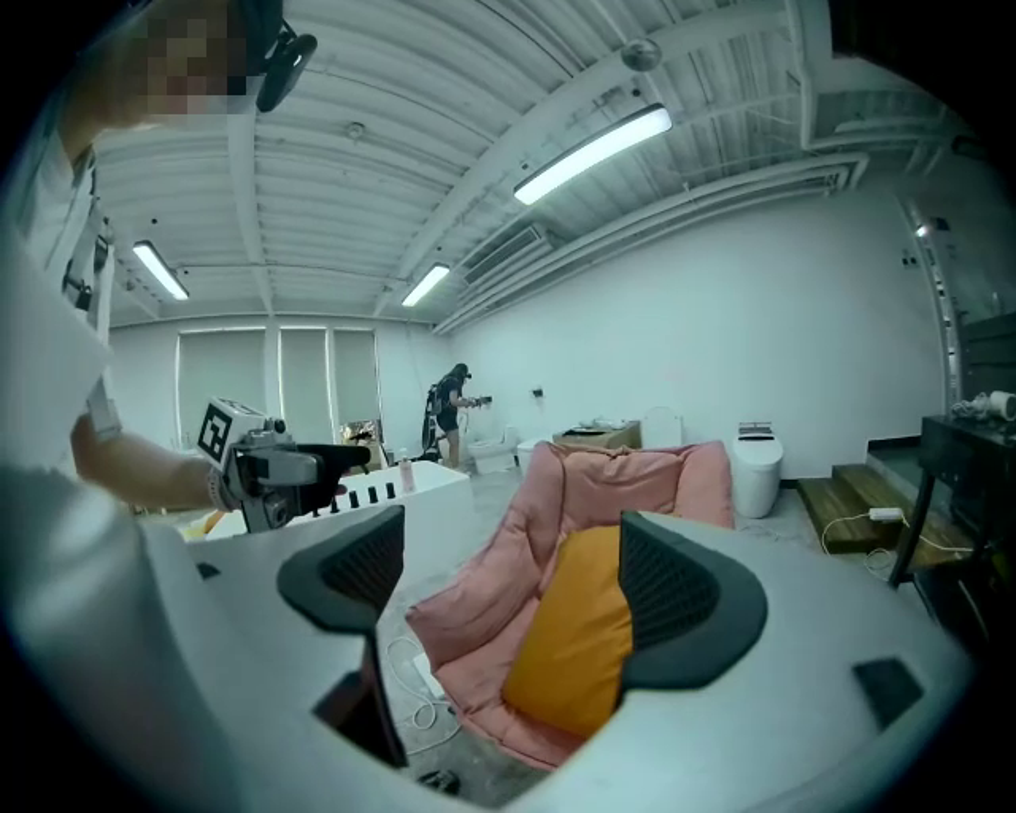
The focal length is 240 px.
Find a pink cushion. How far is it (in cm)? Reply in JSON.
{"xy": [562, 486], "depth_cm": 78.1}
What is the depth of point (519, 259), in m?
2.586
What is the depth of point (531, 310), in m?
3.287
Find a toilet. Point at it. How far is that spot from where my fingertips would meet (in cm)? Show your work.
Where the fingertips would meet: pixel (490, 507), depth ≈ 10.7 cm
Toilet: pixel (492, 456), depth ≈ 325.6 cm
Forward = object depth - fingertip depth = 325.6 - 10.7 = 314.9 cm
Right of the fingertips ≈ -16.7 cm
Down from the fingertips ≈ 80.3 cm
Straight-line distance = √(forward² + right² + down²) = √(314.9² + (-16.7)² + 80.3²) = 325.4 cm
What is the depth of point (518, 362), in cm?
354.9
